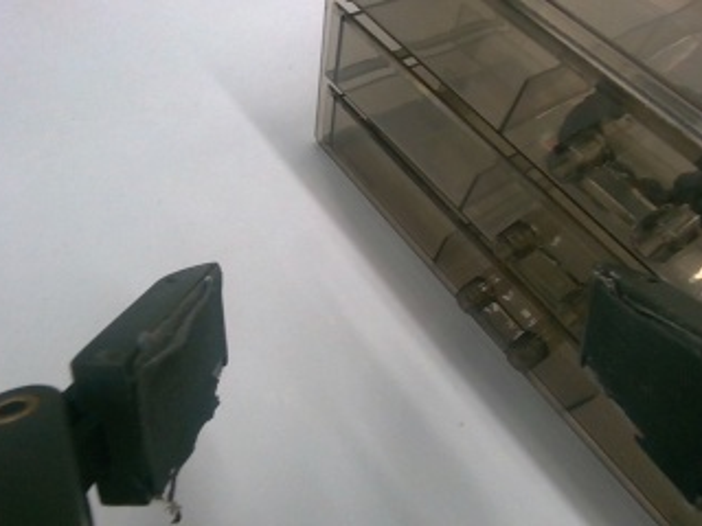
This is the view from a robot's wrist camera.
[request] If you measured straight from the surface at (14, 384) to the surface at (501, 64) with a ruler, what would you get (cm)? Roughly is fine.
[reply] About 18 cm
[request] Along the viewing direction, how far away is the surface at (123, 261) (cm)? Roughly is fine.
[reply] About 18 cm
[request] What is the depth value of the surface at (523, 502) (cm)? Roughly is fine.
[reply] About 15 cm
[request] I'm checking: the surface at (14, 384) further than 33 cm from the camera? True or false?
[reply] False
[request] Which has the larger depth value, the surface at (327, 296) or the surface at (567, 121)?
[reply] The surface at (327, 296)
